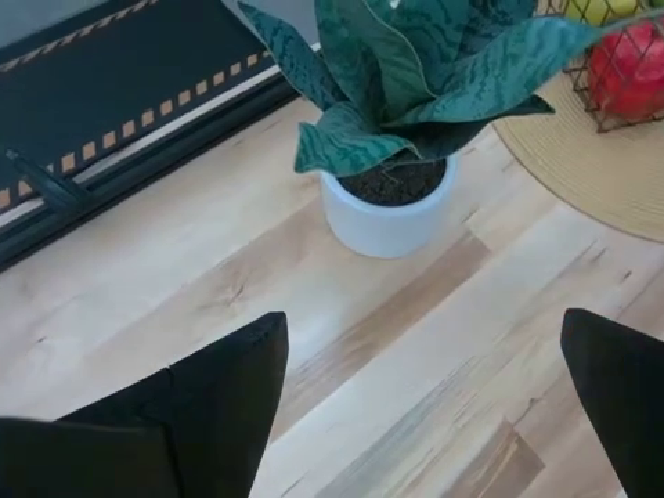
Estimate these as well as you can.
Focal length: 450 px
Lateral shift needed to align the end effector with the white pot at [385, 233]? Left by 0.4 inches.
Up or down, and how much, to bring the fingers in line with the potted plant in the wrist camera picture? Up by 2.5 inches.
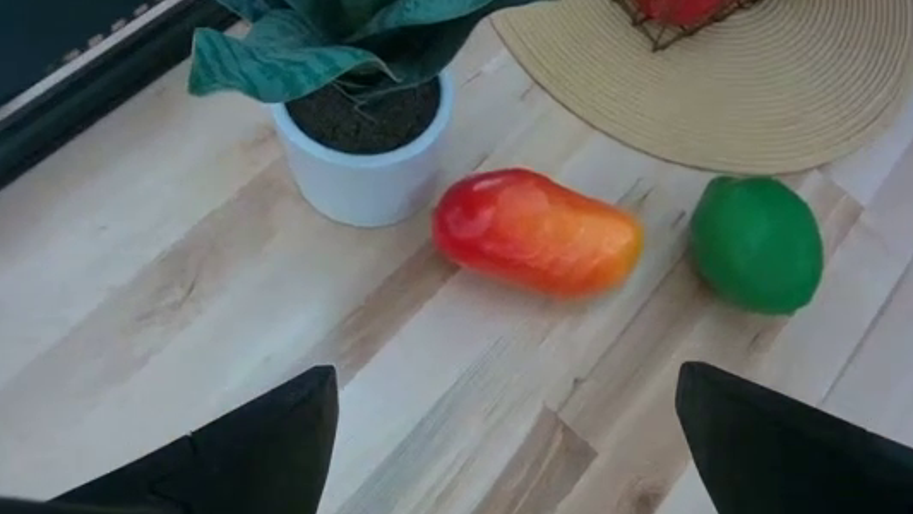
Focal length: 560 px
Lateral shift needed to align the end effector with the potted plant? Left by 1.8 inches.
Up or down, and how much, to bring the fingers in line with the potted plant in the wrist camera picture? Up by 2.6 inches.
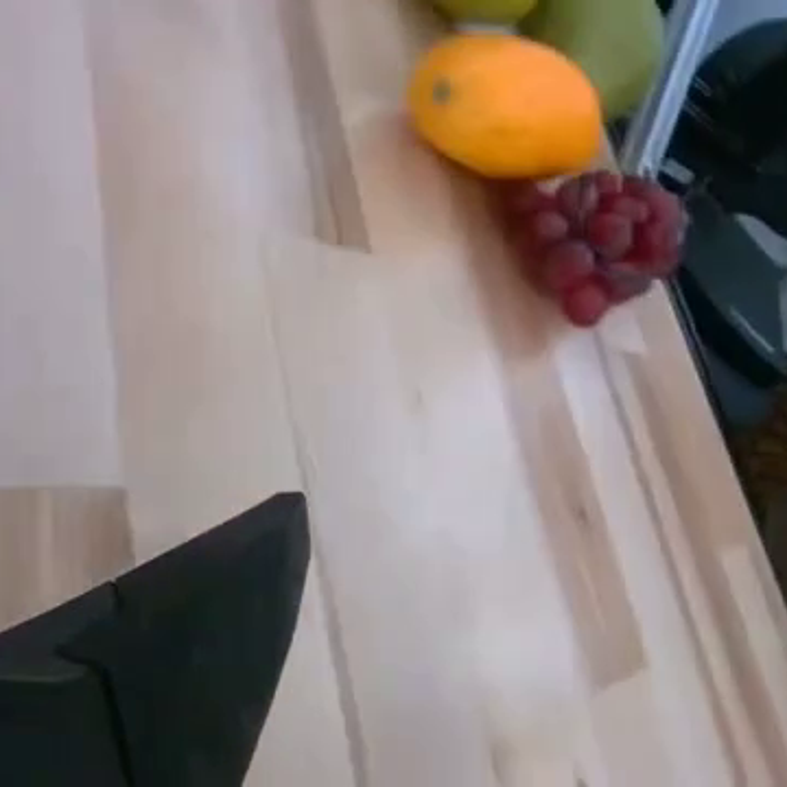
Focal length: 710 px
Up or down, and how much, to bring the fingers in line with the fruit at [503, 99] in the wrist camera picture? Up by 2.8 inches.
